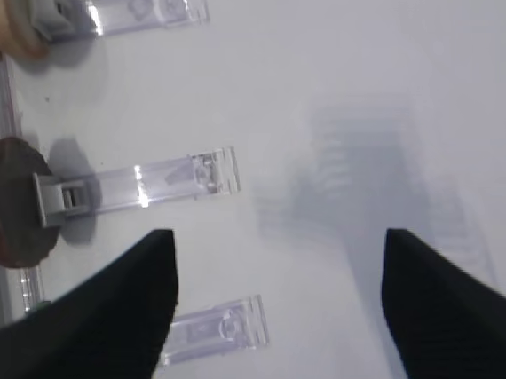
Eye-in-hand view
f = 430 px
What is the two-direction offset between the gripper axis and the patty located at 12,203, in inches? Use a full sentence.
The sideways and vertical offset from the gripper's axis to the patty located at 12,203 is 7 inches to the left and 2 inches down.
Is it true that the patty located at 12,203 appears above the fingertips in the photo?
Yes.
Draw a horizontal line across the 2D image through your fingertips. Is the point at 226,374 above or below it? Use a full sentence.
The point at 226,374 appears below the fingertips in the 2D image.
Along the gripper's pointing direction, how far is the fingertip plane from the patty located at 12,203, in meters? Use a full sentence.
Moving straight along its axis, the tool tip reaches the level of the patty located at 12,203 after 0.14 meters.
